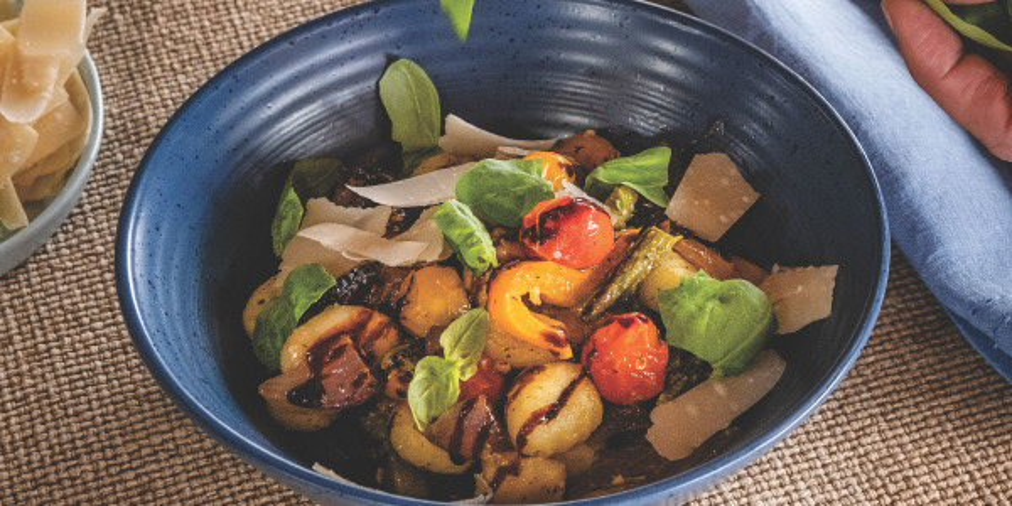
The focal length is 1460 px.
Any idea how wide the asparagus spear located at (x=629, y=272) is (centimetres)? Approximately 0.8 centimetres.
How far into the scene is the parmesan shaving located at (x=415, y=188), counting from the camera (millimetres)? 466 millimetres, roughly.
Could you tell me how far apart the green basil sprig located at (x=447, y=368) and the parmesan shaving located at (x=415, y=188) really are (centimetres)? 7.5 centimetres or so.
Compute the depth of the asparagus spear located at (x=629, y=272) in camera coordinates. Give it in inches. Depth: 17.6 inches.
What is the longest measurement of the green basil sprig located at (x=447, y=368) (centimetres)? My estimate is 3.8 centimetres.
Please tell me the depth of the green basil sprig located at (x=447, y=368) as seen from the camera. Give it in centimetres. The depth is 41.6 centimetres.
